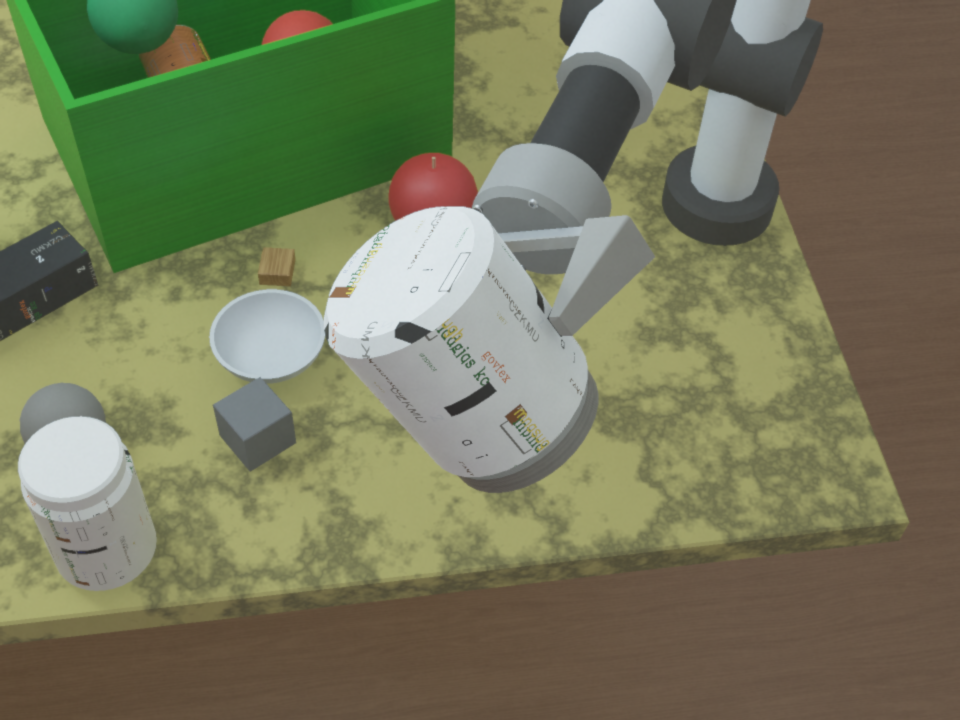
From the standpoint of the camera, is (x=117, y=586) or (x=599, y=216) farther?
(x=117, y=586)

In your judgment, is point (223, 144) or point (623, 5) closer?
point (623, 5)

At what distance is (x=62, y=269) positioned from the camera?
98.0 centimetres

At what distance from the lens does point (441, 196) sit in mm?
1009

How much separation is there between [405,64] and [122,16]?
0.221 metres

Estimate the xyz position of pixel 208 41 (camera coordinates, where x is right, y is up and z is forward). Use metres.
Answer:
(-0.240, 0.282, 1.147)

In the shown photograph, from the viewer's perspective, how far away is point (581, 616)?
1575 millimetres

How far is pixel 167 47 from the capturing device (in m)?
1.057

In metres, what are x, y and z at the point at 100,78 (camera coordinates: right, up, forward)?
(-0.328, 0.243, 1.122)

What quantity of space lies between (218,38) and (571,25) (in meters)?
0.538

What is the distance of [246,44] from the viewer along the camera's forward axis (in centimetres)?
116.9

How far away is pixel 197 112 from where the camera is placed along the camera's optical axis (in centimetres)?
94.9

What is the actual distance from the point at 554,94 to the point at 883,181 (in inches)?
41.31

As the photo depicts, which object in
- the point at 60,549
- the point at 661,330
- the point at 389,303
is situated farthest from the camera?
the point at 661,330

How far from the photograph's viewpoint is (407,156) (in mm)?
1089

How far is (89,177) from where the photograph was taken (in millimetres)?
946

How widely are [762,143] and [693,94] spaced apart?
0.190 meters
